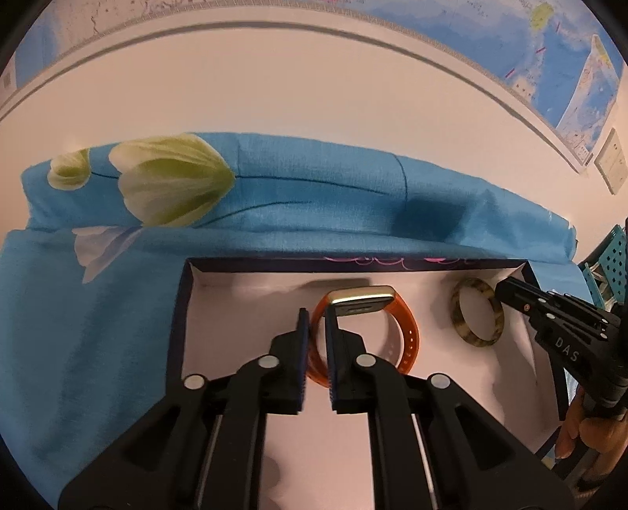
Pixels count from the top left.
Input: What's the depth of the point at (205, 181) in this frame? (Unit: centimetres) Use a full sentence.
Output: The distance from the camera to the point at (205, 181) is 18.3 centimetres.
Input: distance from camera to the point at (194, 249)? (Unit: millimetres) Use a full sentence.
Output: Relative to the camera, the point at (194, 249) sits at a depth of 150 millimetres.
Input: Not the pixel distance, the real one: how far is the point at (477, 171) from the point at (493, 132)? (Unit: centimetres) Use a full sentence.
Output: The point at (477, 171) and the point at (493, 132) are 5.2 centimetres apart.
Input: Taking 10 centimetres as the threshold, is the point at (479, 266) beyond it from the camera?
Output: yes
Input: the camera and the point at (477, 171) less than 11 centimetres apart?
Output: no
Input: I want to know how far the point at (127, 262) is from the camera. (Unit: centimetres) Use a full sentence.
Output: From the viewpoint of this photo, the point at (127, 262) is 13.2 centimetres away.
